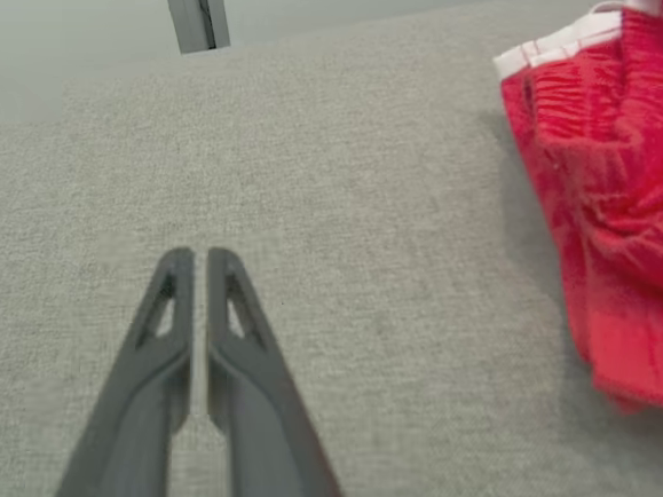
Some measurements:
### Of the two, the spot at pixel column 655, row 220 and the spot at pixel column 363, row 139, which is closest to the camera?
spot at pixel column 655, row 220

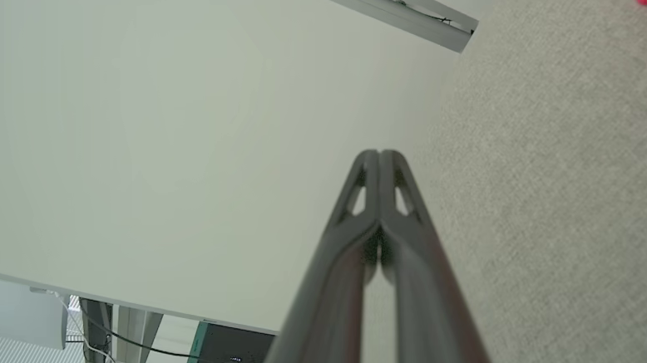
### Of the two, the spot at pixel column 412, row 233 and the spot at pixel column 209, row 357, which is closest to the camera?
spot at pixel column 412, row 233

